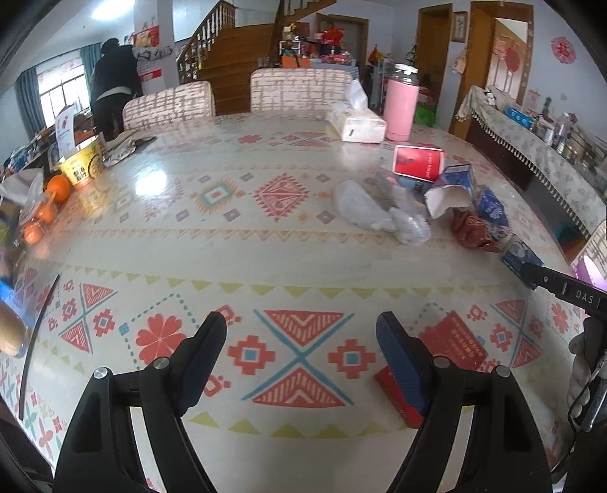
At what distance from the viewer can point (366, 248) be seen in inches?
9.62

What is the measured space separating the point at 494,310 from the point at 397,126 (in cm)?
41.9

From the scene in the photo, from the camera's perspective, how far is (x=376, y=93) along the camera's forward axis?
3.097 metres

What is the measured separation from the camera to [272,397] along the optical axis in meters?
0.147

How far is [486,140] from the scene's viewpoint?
107.3 centimetres

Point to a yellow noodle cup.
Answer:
[82, 163]

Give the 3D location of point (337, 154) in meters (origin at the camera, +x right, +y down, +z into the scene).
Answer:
(0.064, -0.180, 0.397)

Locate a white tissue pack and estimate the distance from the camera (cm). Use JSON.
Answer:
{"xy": [357, 123], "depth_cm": 40.3}

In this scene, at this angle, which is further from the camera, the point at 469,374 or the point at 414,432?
the point at 414,432

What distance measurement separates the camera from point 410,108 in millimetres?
394

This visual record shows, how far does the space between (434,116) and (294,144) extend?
307.4 cm

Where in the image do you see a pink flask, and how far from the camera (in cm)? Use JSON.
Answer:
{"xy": [400, 106], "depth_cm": 39.4}

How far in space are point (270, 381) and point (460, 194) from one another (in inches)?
11.35

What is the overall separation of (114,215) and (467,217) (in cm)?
51.7

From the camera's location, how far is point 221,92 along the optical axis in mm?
2605

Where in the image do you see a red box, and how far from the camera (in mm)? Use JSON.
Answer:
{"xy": [452, 349], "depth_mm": 144}

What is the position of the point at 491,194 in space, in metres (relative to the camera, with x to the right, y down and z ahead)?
(0.294, -0.090, 0.266)

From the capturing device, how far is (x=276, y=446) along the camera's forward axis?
121 mm

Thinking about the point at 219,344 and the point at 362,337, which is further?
the point at 362,337

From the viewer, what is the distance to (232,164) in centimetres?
37.0

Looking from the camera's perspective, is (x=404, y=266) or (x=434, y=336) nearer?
(x=434, y=336)

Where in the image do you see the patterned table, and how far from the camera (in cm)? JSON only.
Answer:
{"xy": [243, 243], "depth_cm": 24.8}
